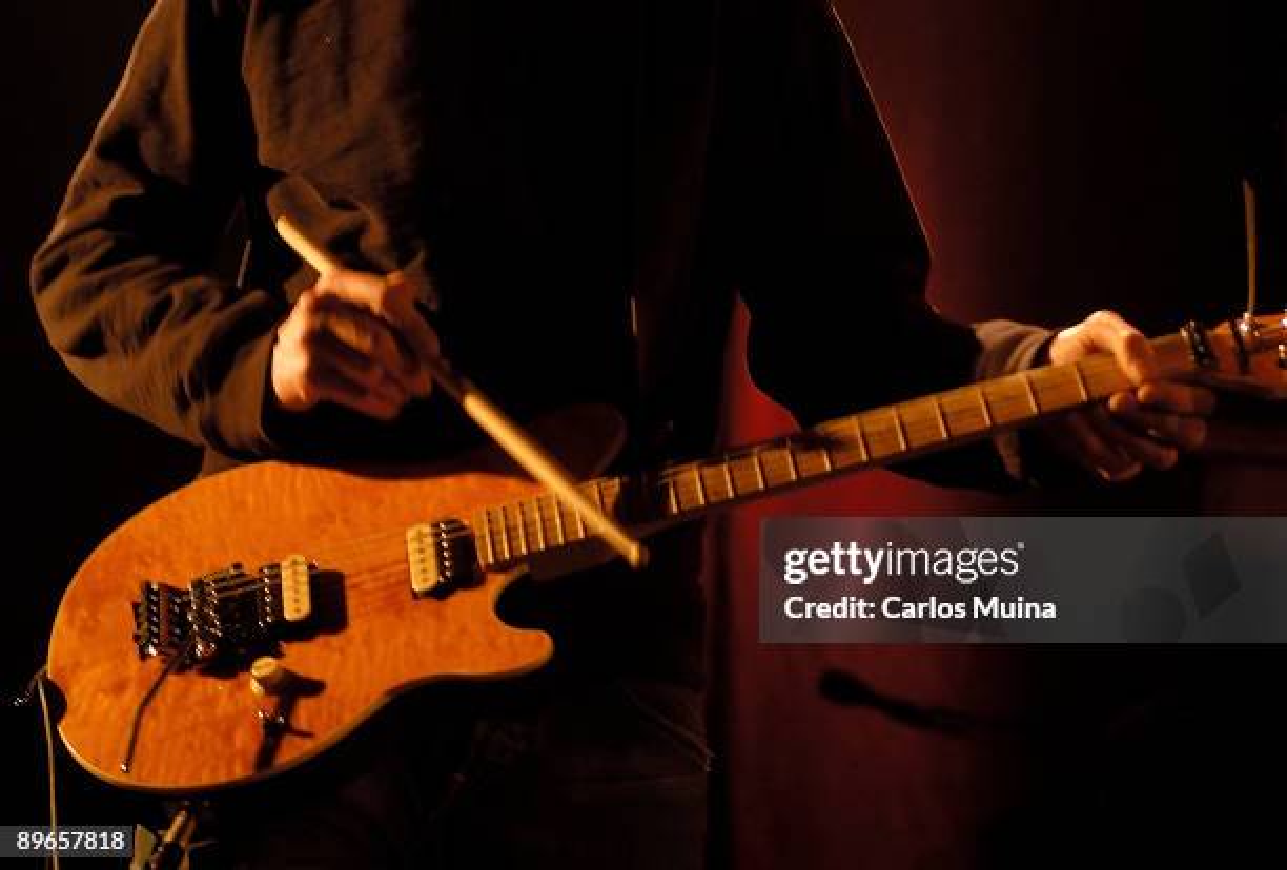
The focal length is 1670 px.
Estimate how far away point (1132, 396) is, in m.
1.040
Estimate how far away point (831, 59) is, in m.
1.236
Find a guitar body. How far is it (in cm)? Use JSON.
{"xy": [339, 652], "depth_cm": 107.0}
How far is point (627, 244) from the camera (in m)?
1.133
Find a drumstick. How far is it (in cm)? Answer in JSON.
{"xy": [497, 423], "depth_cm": 100.6}
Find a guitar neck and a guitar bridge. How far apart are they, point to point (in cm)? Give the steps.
Guitar neck: pixel (814, 454), depth ≈ 105.8 cm
Guitar bridge: pixel (223, 612), depth ≈ 108.2 cm
Gap in the image plane ≈ 39.5 cm
Depth gap = 108.2 - 105.8 = 2.4 cm
Total distance = √(gap in the image plane² + depth gap²) = √(39.5² + 2.4²) = 39.6 cm
